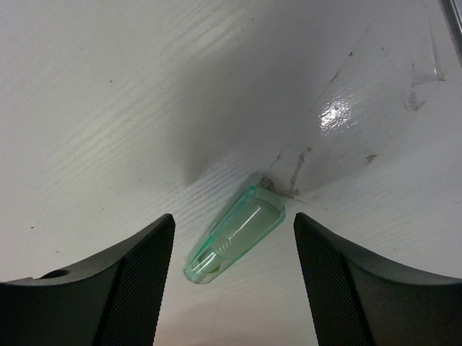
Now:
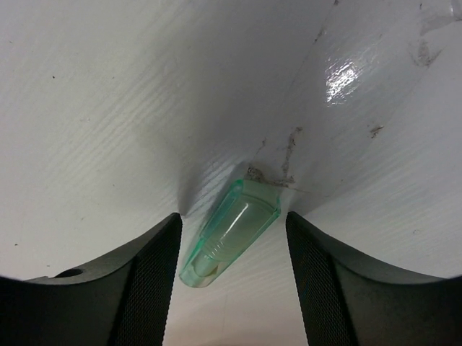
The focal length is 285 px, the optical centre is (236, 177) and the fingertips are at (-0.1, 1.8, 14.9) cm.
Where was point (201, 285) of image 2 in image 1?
[203, 281]
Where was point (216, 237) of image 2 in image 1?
[226, 235]
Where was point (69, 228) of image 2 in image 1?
[87, 217]
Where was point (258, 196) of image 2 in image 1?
[269, 201]
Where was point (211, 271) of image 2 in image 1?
[214, 268]
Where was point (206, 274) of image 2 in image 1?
[210, 271]
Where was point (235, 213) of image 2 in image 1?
[247, 214]
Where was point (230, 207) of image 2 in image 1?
[243, 208]
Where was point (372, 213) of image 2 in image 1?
[361, 229]
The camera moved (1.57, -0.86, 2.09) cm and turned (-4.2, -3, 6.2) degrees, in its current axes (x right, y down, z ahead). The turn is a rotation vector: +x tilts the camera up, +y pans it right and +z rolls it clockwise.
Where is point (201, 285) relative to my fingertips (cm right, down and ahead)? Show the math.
In image 1: (203, 281)
Lens distortion: small
Corrected for the turn = (203, 281) rotated by (4.2, 3, -6.2) degrees = (229, 260)
Disparity in x = 229 - 201 = 28 px
Pixels from centre = 229 - 236 = -7 px
Depth = (focal length * move right - pixels from centre * move ahead) / disparity = (285 * 1.57 - (-7) * 2.09) / 28 = (447.45 - (-14.63)) / 28 = 462.08 / 28 = 16.5 cm
Right of the camera = (x - centre x) * depth / focal length = (201 - 236) * 16.5 / 285 = -2.0 cm
Down from the camera = (y - centre y) * depth / focal length = (285 - 177) * 16.5 / 285 = 6.3 cm
From the fingertips = (right, down, depth) - fingertips = (-2.0, 6.3, 16.5) - (-0.1, 1.8, 14.9) = (-1.9, 4.5, 1.6) cm
Between the fingers? no
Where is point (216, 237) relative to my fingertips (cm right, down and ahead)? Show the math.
In image 1: (226, 235)
Lens distortion: small
Corrected for the turn = (226, 235) rotated by (4.2, 3, -6.2) degrees = (246, 213)
Disparity in x = 246 - 216 = 30 px
Pixels from centre = 246 - 236 = 10 px
Depth = (focal length * move right - pixels from centre * move ahead) / disparity = (285 * 1.57 - 10 * 2.09) / 30 = (447.45 - 20.9) / 30 = 426.55 / 30 = 14.2 cm
Right of the camera = (x - centre x) * depth / focal length = (216 - 236) * 14.2 / 285 = -1.0 cm
Down from the camera = (y - centre y) * depth / focal length = (237 - 177) * 14.2 / 285 = 3.0 cm
From the fingertips = (right, down, depth) - fingertips = (-1.0, 3.0, 14.2) - (-0.1, 1.8, 14.9) = (-0.9, 1.2, -0.7) cm
Between the fingers? yes
